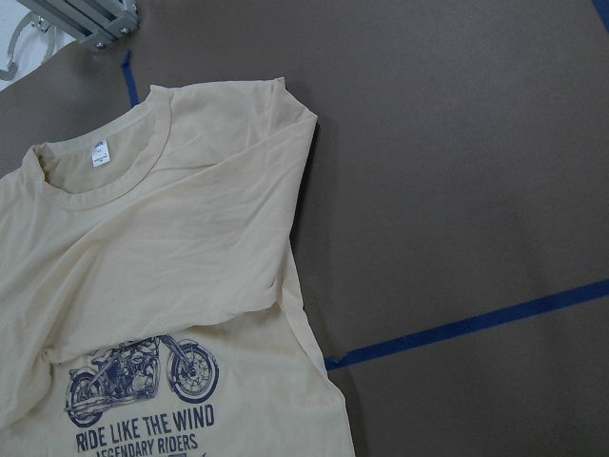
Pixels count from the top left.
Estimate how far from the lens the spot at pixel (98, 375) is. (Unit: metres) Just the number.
0.416
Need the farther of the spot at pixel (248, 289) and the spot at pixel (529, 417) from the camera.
spot at pixel (248, 289)
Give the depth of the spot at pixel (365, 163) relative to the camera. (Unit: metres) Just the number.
0.358
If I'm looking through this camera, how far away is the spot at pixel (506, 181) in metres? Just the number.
0.319
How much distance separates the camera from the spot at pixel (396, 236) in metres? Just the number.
0.341
